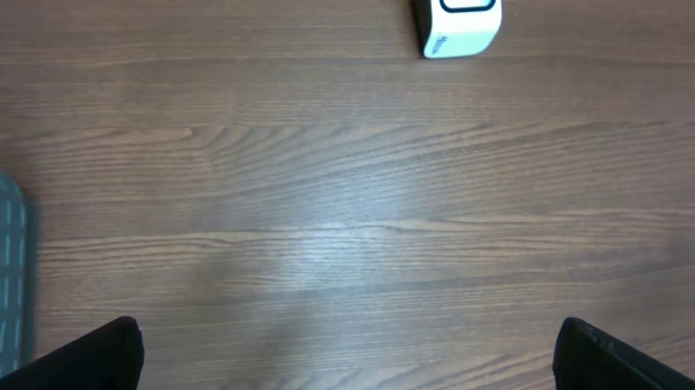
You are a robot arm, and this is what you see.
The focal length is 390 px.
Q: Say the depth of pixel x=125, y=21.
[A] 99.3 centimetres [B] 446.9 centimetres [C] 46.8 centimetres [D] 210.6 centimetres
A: [C]
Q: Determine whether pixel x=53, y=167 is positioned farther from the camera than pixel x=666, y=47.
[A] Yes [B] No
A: [B]
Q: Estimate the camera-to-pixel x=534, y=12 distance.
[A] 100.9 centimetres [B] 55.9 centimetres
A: [B]
